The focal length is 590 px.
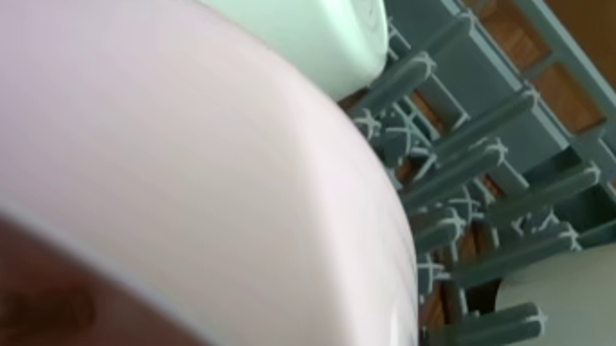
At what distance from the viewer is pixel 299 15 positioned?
0.654ft

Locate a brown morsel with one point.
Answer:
(6, 316)

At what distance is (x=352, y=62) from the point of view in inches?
8.34

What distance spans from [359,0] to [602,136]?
17.3 cm

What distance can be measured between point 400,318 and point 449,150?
9.45 inches

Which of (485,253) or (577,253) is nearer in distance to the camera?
(577,253)

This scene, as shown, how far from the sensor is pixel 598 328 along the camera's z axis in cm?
23.6

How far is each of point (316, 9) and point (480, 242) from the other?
0.181 metres

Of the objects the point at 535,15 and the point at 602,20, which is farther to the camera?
the point at 602,20

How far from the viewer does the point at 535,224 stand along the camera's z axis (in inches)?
12.52

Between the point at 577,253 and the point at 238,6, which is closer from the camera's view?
the point at 238,6

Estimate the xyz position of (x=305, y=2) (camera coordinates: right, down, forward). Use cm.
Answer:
(0.0, -5.8, 19.8)

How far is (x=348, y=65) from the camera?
0.212m

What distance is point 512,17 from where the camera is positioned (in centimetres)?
28.5

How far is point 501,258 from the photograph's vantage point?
283 mm

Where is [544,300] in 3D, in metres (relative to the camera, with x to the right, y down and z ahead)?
(0.108, 0.058, 0.257)

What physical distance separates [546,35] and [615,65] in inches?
8.00

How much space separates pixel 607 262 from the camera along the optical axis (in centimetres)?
24.2
